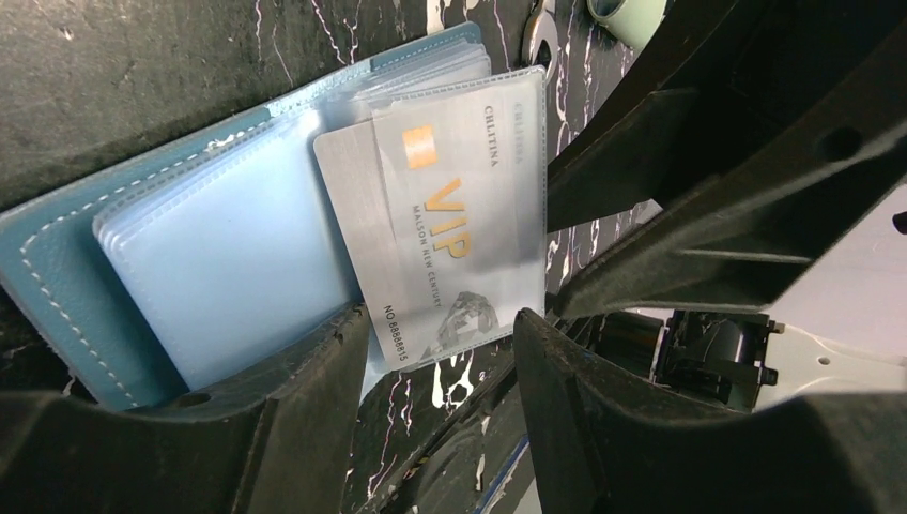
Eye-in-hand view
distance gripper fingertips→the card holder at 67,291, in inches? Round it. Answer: 4
